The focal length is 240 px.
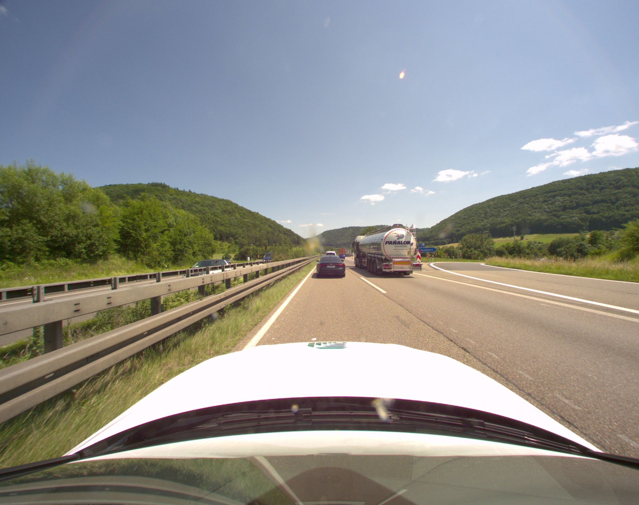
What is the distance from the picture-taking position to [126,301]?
2845mm

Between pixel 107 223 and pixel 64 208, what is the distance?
479 centimetres

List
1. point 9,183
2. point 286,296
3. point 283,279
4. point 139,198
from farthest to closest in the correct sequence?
point 139,198, point 9,183, point 283,279, point 286,296

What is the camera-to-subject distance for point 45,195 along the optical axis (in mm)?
21633

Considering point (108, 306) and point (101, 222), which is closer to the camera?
point (108, 306)

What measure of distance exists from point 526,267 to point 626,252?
42.3ft

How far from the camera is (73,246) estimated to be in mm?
24784

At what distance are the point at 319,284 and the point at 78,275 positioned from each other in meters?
25.0

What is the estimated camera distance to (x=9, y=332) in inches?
70.9

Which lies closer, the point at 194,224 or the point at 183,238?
the point at 183,238

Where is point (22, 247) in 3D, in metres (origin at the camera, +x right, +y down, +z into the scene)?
(-25.00, -0.28, 19.85)

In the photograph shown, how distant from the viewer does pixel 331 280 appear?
13.2 m

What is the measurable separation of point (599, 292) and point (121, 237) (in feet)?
147

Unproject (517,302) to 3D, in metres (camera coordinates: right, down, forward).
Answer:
(5.61, 1.48, 6.95)

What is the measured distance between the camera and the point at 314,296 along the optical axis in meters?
8.49

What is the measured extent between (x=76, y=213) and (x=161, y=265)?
481 inches

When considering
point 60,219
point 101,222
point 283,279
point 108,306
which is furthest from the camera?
point 101,222

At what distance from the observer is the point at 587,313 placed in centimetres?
564

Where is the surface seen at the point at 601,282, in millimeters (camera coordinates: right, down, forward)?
(12928, 1465, 11141)

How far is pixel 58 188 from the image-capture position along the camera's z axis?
1000 inches

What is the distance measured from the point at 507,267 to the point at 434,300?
2116 cm

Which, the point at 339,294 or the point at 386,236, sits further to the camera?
the point at 386,236

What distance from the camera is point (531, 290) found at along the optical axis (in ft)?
29.9
